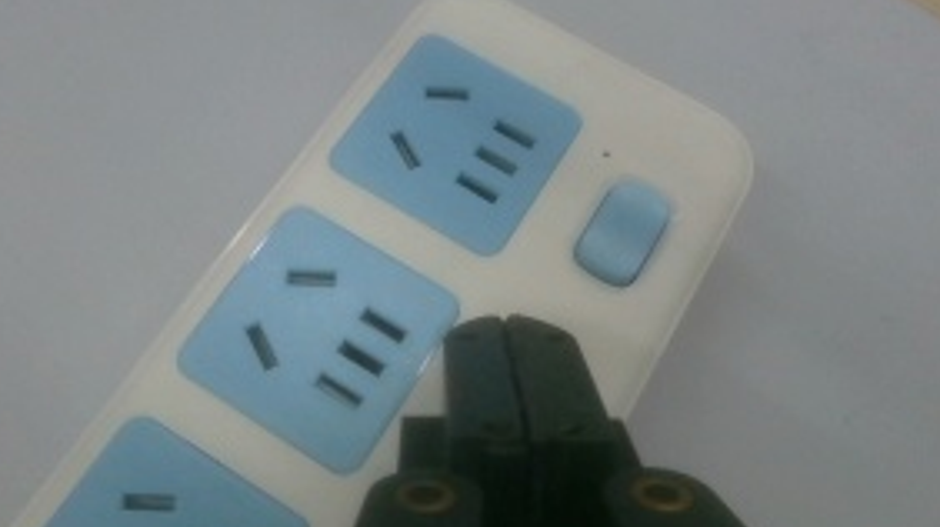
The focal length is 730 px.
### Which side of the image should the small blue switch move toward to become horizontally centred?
Left

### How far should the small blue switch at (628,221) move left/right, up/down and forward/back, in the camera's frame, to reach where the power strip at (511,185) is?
2.0 cm left, 0.7 cm up and 0.2 cm forward

